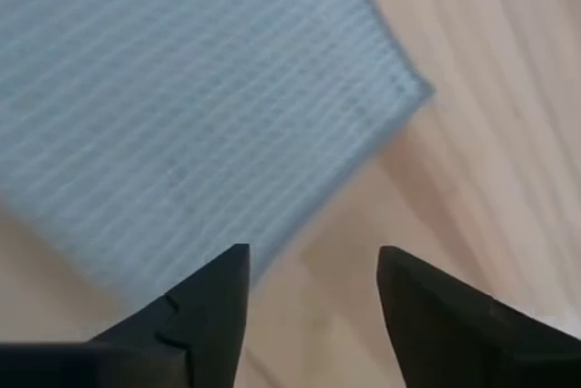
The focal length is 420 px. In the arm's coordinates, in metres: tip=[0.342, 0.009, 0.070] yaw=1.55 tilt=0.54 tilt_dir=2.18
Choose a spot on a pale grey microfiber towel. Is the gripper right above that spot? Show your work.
Pale grey microfiber towel: pixel (162, 94)
Going straight down, the gripper lands at: (223, 223)
Gap right in the picture ≈ -0.026 m
Gap up in the picture ≈ 0.053 m
Picture right, in the arm's axes = (cos(yaw), sin(yaw)) = (cos(1.55), sin(1.55)) = (0.021, 1.000)
Picture up, in the arm's axes = (-sin(yaw), cos(yaw)) = (-1.000, 0.021)
Move = gap right · picture right + gap up · picture up = -0.026 · (0.021, 1.000) + 0.053 · (-1.000, 0.021) = (-0.054, -0.025) m
Goal = tip + move = (0.342, 0.009) + (-0.054, -0.025) = (0.288, -0.016) m
Distance to move = √((-0.054)² + (-0.025)²) = 0.060 m
Lined up (within 0.02 m)? 0.060 ≥ 0.02, so no
